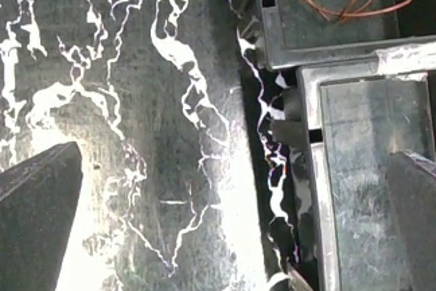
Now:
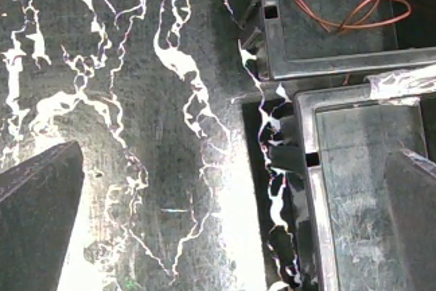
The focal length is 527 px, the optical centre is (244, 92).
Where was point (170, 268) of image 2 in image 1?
[169, 260]
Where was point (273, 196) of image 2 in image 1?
[273, 187]
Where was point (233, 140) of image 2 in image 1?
[232, 131]
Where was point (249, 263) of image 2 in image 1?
[249, 254]
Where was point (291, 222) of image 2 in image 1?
[292, 214]
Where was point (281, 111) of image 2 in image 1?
[281, 100]
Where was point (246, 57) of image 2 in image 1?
[245, 46]
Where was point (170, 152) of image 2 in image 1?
[168, 144]
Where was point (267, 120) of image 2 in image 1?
[266, 110]
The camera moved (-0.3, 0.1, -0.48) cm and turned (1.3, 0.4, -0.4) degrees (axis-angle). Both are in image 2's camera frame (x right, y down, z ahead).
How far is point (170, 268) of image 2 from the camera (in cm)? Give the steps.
Match in image 1: (169, 260)
Lens distortion: small
With the camera's turn undone = (169, 260) rotated by (-1.3, -0.4, 0.4) degrees = (163, 273)
Parallax in x = 163 - 170 = -7 px, too small to triangulate
Estimated depth ~ 32.5 cm
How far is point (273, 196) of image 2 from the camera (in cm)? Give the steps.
Match in image 1: (273, 187)
Lens distortion: small
With the camera's turn undone = (273, 187) rotated by (-1.3, -0.4, 0.4) degrees = (269, 200)
Parallax in x = 269 - 273 = -4 px, too small to triangulate
Estimated depth ~ 33.9 cm
